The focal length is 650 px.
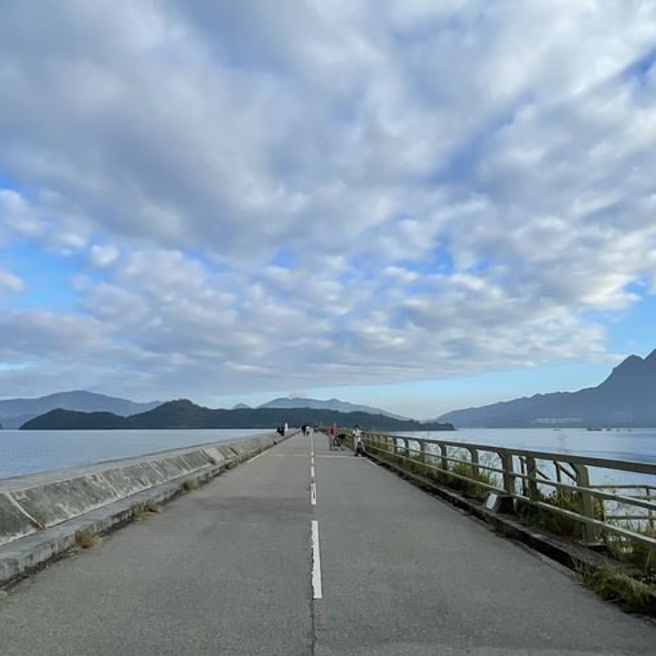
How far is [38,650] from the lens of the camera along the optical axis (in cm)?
520

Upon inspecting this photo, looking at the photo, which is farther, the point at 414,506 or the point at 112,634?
the point at 414,506

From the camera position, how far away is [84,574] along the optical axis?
25.5ft

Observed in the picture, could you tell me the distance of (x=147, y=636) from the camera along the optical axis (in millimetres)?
5537

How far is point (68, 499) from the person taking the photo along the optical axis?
11175 millimetres

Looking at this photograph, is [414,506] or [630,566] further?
[414,506]

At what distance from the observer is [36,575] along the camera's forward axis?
7.64 m

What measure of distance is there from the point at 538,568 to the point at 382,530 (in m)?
3.41

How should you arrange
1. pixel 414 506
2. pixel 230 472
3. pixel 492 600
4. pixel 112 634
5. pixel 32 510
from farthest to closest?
pixel 230 472 → pixel 414 506 → pixel 32 510 → pixel 492 600 → pixel 112 634

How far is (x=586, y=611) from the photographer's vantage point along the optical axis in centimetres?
659

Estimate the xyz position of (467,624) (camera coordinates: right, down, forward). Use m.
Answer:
(1.28, 2.73, 6.05)

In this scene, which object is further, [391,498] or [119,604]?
[391,498]

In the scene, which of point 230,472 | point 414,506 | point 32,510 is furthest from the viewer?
point 230,472

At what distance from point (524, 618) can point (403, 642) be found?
150cm

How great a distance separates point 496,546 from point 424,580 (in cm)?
278

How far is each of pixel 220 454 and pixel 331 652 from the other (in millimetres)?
23978

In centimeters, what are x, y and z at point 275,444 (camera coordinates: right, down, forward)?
(-439, 972, 5377)

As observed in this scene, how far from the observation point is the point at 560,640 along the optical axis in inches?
223

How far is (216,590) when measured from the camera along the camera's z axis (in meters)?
7.13

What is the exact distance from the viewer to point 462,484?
16.4 m

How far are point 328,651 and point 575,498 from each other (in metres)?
7.15

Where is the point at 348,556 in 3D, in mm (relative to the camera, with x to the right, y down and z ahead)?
(282, 3184, 9082)

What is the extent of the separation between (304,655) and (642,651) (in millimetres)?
2778
